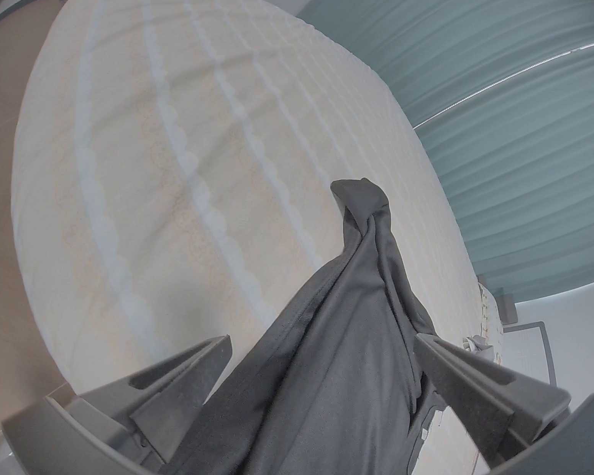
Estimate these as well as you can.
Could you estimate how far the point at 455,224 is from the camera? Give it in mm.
928 mm
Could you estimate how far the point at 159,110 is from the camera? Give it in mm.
140 mm
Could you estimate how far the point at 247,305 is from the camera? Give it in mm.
144 mm
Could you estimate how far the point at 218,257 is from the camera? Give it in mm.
143 mm
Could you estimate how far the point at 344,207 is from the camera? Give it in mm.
254 mm
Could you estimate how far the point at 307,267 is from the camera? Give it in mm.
189 mm
